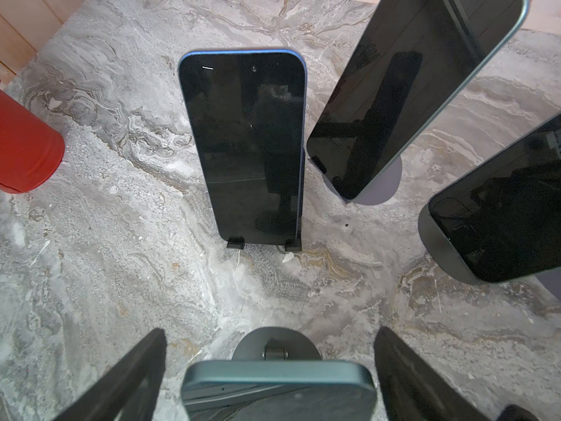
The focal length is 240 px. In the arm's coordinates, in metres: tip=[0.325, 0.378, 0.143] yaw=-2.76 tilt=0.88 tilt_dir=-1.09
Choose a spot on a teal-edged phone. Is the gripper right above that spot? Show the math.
Teal-edged phone: pixel (277, 383)
Where the gripper would land: (283, 325)
Gap right in the image ≈ 0.005 m (measured in the arm's xy plane; from this camera angle, the point appears left of the landing spot)
Gap up in the image ≈ -0.011 m
Image right, in the arm's axes = (cos(yaw), sin(yaw)) = (cos(-2.76), sin(-2.76)) = (-0.928, -0.372)
Image up, in the arm's axes = (-sin(yaw), cos(yaw)) = (0.372, -0.928)
Move = gap right × image right + gap up × image up = 0.005 × (-0.928, -0.372) + (-0.011) × (0.372, -0.928) = (-0.009, 0.008) m
New position = tip + move = (0.325, 0.378) + (-0.009, 0.008) = (0.316, 0.386) m
Distance to move = √((-0.009)² + 0.008²) = 0.012 m
Lined up (within 0.02 m)? 0.012 < 0.02, so yes
